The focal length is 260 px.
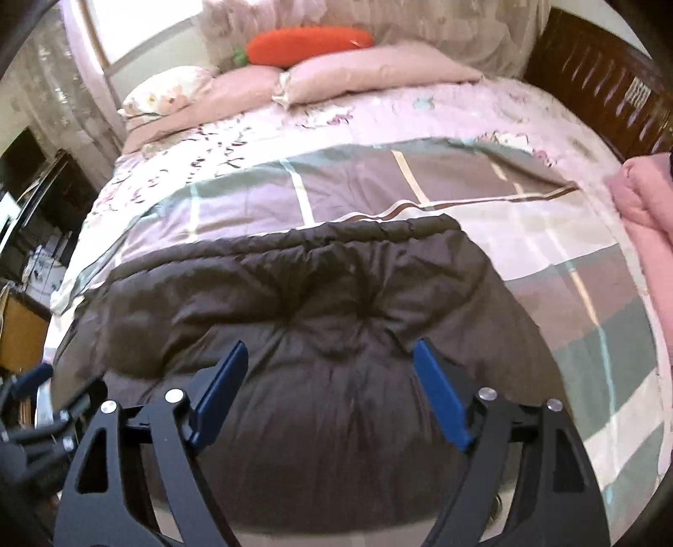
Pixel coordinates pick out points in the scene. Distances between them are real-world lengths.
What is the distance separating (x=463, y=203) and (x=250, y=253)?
33.5 cm

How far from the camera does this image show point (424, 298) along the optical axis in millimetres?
177

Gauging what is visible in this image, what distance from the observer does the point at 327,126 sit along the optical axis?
542 mm

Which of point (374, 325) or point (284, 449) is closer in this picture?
point (284, 449)

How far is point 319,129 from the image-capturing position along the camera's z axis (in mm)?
540

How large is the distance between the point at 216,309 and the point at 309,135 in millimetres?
495

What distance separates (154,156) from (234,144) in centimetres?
36.5

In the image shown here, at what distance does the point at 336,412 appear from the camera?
5.43 inches

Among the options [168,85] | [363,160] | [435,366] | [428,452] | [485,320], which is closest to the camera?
[435,366]

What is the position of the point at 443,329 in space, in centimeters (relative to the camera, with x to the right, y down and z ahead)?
(7.4, 3.6, 16.1)

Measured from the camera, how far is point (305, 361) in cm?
15.9

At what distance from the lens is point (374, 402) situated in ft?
0.463

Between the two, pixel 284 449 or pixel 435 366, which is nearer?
pixel 435 366

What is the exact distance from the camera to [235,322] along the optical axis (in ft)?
0.572

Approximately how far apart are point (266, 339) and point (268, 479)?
0.306ft

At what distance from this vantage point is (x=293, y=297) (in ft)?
0.611

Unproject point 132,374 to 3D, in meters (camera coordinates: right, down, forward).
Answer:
(-0.168, 0.083, 0.156)
